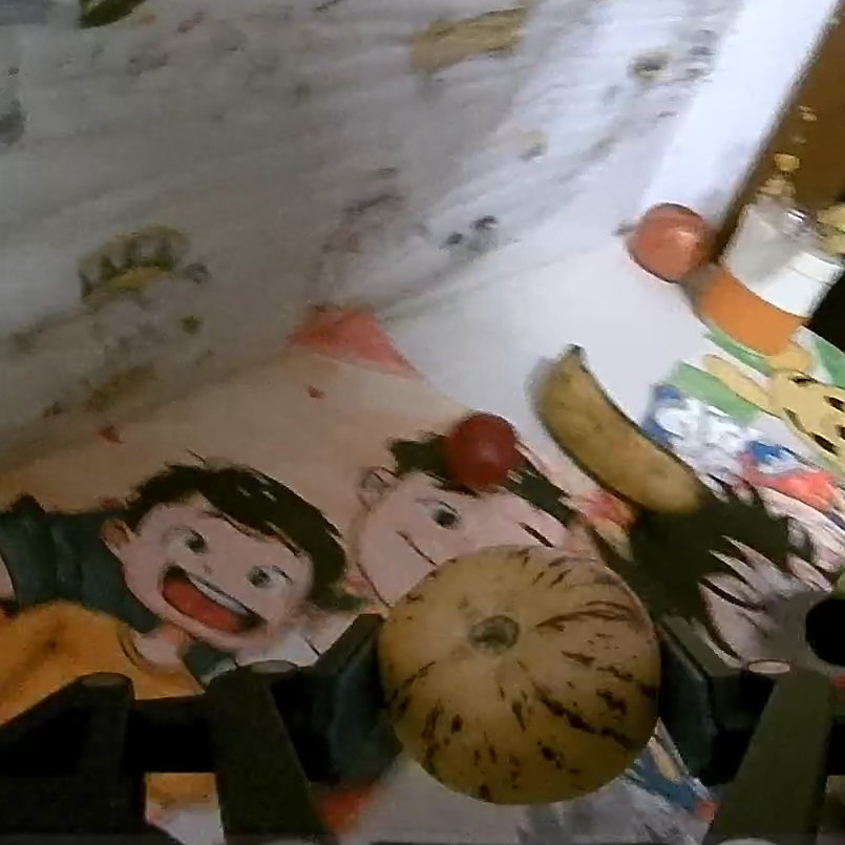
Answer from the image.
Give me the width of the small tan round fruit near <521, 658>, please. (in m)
0.047 m
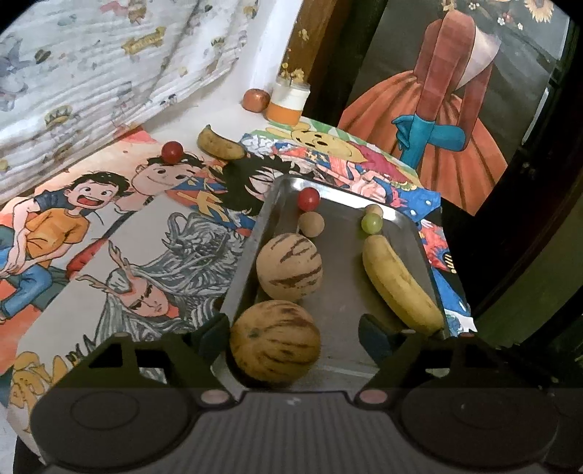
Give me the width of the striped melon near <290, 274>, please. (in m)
0.048 m
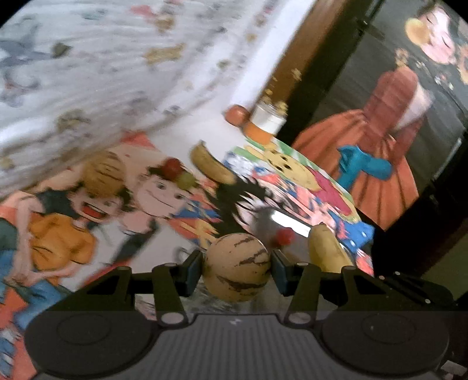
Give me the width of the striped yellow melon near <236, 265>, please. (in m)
0.042 m
